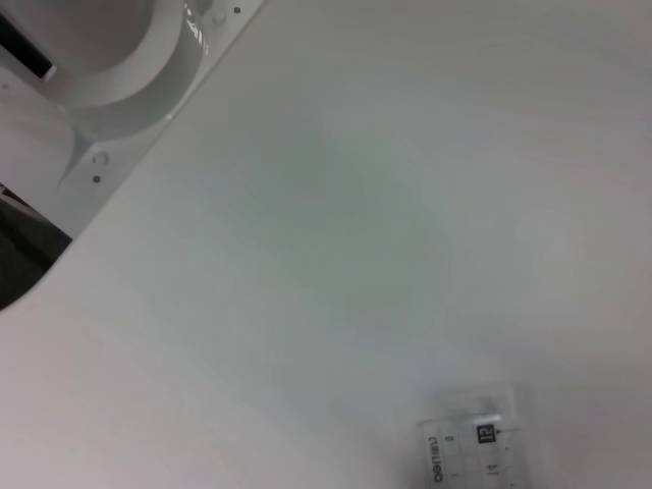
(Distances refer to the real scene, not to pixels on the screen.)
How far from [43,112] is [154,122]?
0.404ft

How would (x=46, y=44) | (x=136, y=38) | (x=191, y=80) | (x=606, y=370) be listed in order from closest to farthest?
(x=606, y=370) < (x=46, y=44) < (x=136, y=38) < (x=191, y=80)

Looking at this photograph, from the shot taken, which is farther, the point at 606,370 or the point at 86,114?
the point at 86,114

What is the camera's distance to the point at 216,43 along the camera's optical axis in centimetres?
79.6

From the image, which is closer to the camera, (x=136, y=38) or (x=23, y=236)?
(x=136, y=38)

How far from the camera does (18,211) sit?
762 mm

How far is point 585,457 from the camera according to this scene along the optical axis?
194 millimetres

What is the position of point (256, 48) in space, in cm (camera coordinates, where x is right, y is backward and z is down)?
(-2.6, -21.0, -6.7)

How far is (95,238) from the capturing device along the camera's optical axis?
206 millimetres

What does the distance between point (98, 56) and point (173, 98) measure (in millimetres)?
110

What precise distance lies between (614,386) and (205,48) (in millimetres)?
710

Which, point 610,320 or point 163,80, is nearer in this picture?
point 610,320

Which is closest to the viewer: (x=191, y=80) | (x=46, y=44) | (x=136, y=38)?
(x=46, y=44)

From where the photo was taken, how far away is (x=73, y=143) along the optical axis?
72.4 cm

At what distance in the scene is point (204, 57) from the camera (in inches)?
30.98

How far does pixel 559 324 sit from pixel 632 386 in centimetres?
2.8

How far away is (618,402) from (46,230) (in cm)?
71.4

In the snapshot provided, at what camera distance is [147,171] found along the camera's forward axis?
20.7 centimetres

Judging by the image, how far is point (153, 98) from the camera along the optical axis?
2.330 ft

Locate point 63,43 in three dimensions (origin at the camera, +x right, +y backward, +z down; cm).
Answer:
(-25.8, -59.7, -19.4)

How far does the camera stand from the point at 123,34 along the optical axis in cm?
65.4

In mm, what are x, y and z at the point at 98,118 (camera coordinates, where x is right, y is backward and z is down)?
(-260, -690, -141)
